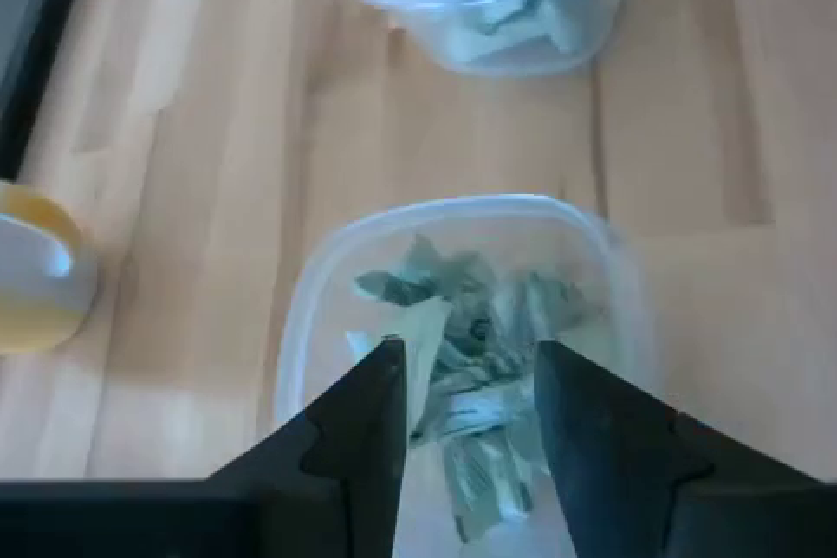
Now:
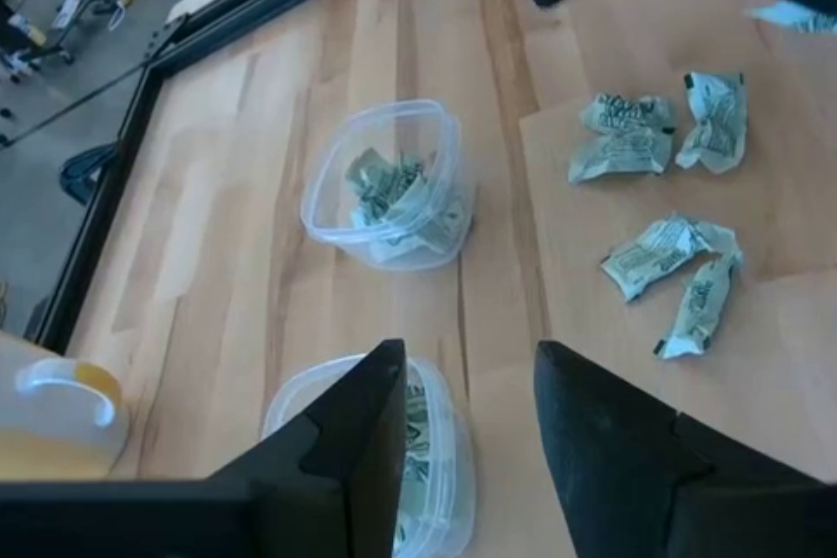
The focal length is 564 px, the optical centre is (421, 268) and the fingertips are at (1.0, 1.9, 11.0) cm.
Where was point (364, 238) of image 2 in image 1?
[442, 9]
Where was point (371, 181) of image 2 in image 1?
out of view
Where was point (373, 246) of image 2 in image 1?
[452, 34]
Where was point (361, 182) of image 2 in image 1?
out of view
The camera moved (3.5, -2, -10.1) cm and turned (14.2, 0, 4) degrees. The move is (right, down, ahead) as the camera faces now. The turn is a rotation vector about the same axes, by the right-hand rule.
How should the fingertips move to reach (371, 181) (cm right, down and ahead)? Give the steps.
In image 1: out of view, so can't triangulate
Estimated depth ≈ 31.1 cm
Right of the camera = (x − centre x) × depth ÷ focal length = (371 − 421) × 31.1 ÷ 564 = -2.8 cm
Down from the camera = (y − centre y) × depth ÷ focal length = (181 − 268) × 31.1 ÷ 564 = -4.8 cm
Offset = (right, down, depth) − fingertips = (-2.8, -4.8, 31.1) − (1.0, 1.9, 11.0) = (-3.8, -6.7, 20.1) cm
Between the fingers? no
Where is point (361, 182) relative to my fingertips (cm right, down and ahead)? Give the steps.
In image 1: out of view, so can't triangulate
Estimated depth ≈ 31.5 cm
Right of the camera = (x − centre x) × depth ÷ focal length = (361 − 421) × 31.5 ÷ 564 = -3.4 cm
Down from the camera = (y − centre y) × depth ÷ focal length = (182 − 268) × 31.5 ÷ 564 = -4.8 cm
Offset = (right, down, depth) − fingertips = (-3.4, -4.8, 31.5) − (1.0, 1.9, 11.0) = (-4.4, -6.7, 20.5) cm
Between the fingers? no
